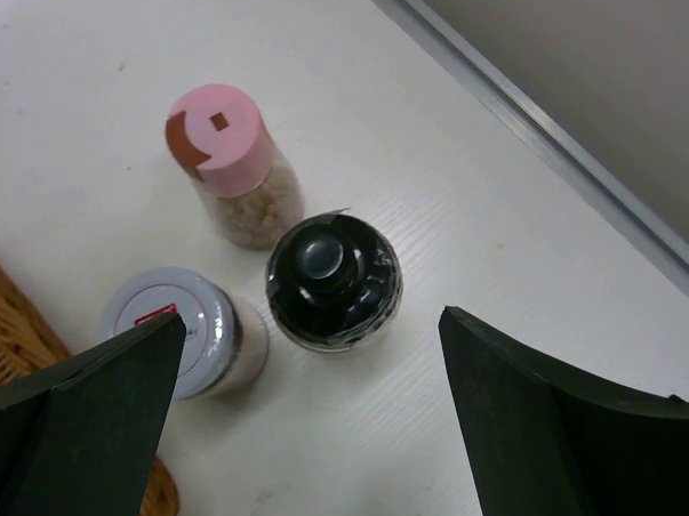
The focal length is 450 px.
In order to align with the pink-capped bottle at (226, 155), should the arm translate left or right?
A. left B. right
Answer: A. left
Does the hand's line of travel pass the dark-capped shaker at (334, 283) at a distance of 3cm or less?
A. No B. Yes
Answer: B. Yes
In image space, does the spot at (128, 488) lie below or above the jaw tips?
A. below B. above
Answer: A. below
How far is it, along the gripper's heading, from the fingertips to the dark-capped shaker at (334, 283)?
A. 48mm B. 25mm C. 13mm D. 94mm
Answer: B. 25mm
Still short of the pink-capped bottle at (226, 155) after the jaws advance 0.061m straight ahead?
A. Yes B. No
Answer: A. Yes
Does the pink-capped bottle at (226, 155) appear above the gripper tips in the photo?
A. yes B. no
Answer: A. yes
